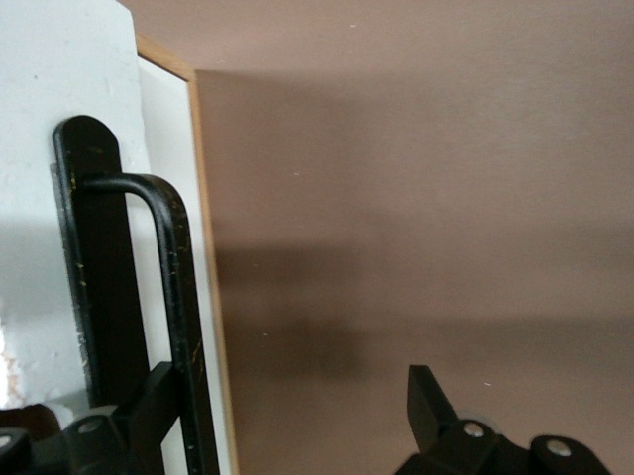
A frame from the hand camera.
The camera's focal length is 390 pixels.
Question: How far is point (x=74, y=122) from me, looking through this camera (cm)? Return JSON.
Answer: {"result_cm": 13.8}

Question: How far is point (x=339, y=443) from me, looking through this camera (cm)? Return JSON.
Answer: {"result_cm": 30.3}

Question: How far is point (x=590, y=407) from me, looking through this camera (cm)? Return JSON.
Answer: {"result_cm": 26.4}

Question: How far is point (x=471, y=214) from me, looking through this camera (cm)? Return JSON.
Answer: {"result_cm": 26.2}

Question: How far is point (x=158, y=78) from me, looking through this camera (cm)? Return JSON.
Answer: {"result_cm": 23.7}

Question: How far is point (x=110, y=267) from me, looking through this camera (cm)? Return JSON.
Answer: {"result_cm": 14.9}

Question: Tell me how far into the scene point (x=89, y=327) sits, measured from the camera. Give it in cm. Return JSON.
Answer: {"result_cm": 14.0}

